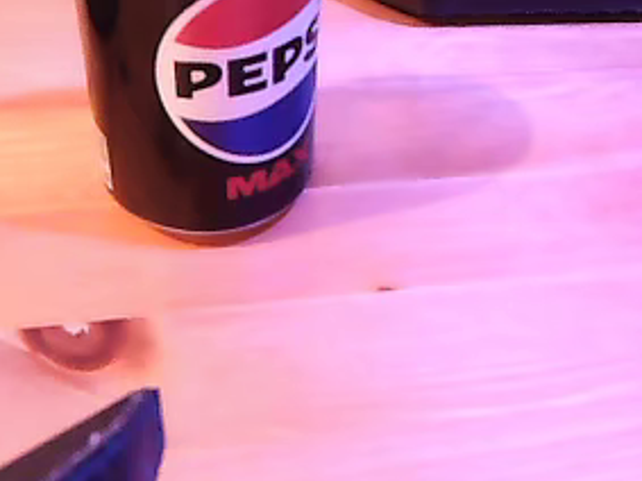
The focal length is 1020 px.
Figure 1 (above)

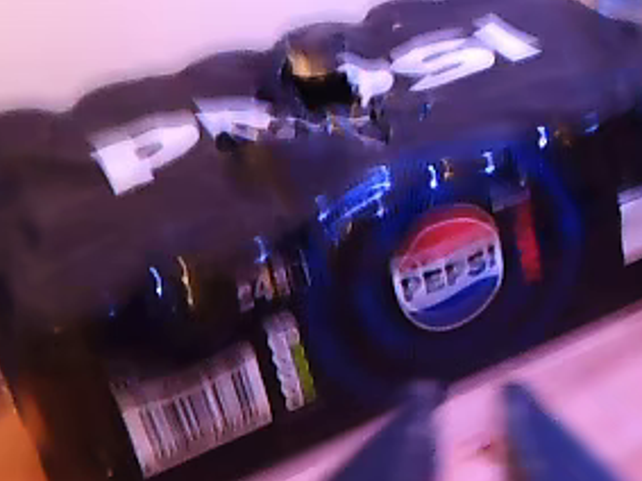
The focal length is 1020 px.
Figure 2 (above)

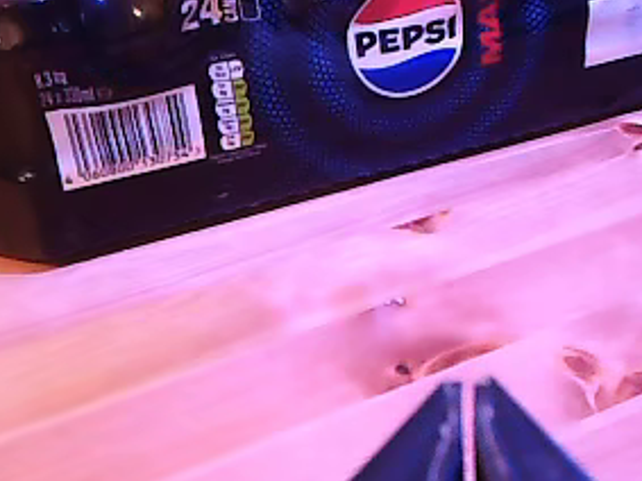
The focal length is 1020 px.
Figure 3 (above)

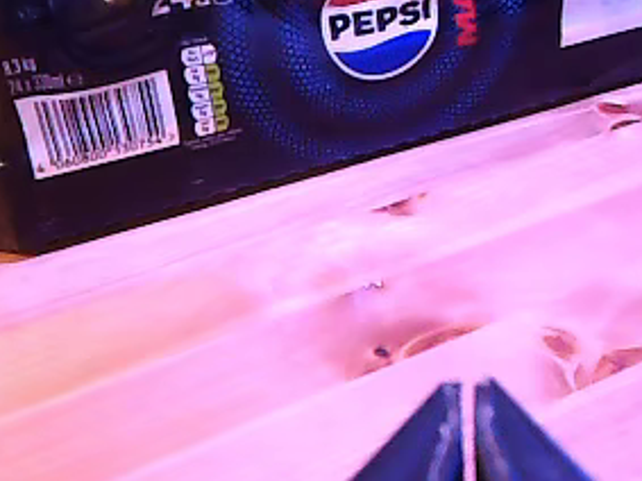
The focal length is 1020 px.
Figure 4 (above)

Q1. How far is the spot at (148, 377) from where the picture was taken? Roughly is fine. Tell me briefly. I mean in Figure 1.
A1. The camera is 278 mm from the spot at (148, 377).

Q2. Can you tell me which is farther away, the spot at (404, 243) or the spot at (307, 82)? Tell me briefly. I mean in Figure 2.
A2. I'd go with the spot at (307, 82).

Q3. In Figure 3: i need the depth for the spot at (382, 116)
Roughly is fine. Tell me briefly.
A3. Around 480 mm.

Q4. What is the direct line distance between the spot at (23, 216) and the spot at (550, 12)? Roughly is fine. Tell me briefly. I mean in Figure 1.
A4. About 213 mm.

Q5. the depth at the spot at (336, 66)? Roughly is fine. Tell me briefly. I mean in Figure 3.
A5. Looks like 459 mm.

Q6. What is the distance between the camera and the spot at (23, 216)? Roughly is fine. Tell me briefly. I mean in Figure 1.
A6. I'd estimate 317 mm.

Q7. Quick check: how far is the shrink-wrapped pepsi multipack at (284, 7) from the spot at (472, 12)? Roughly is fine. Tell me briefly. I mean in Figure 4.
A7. Best guess: 96 mm.

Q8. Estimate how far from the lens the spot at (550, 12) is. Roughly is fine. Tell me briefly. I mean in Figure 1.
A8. I'd estimate 398 mm.

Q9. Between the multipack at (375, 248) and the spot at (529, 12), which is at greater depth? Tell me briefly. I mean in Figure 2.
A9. The spot at (529, 12) is the farther one.

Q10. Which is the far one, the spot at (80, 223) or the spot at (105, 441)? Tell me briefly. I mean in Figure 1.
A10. That would be the spot at (80, 223).

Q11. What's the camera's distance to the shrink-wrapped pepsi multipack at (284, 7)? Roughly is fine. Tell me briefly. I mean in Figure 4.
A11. Maybe 442 mm.

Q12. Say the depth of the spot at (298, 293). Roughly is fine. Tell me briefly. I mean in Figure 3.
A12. Roughly 435 mm.

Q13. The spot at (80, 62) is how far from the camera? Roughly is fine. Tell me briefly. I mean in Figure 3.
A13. The camera is 414 mm from the spot at (80, 62).

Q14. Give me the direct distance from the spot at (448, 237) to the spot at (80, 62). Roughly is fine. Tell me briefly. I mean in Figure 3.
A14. That's roughly 173 mm.

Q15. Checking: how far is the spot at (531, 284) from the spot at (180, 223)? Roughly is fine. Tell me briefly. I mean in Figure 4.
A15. It comes to 160 mm.

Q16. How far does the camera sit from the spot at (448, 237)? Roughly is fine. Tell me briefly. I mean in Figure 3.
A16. I'd say 462 mm.

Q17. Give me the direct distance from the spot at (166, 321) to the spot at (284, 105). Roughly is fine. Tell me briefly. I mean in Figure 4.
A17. Estimated: 112 mm.

